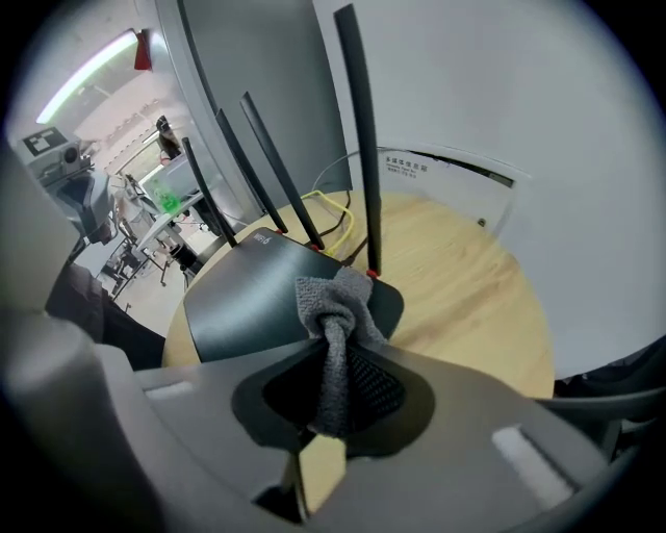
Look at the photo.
**Is pixel (231, 210) out past 300 mm from the camera?**
yep

**Say the depth of pixel (444, 148). Answer in mm. Answer in a sentence.**
The distance from the camera to pixel (444, 148) comes out to 208 mm.

**I want to know how far pixel (400, 178) is from the camera. Answer in mm. Answer in a sentence.**
Seen from the camera, pixel (400, 178) lies at a depth of 318 mm.

**Pixel (458, 221) farther than pixel (384, 307) by (mm)? Answer in a sentence.**
Seen from the camera, pixel (458, 221) lies further off than pixel (384, 307) by about 105 mm.

**Estimate the camera's range to pixel (214, 307). Answer in mm. Tell me briefly.**
Pixel (214, 307) is at a depth of 157 mm.

**Along the viewing direction, how far away is pixel (335, 304) (mm)? Tell me briefly.**
The camera depth at pixel (335, 304) is 110 mm.

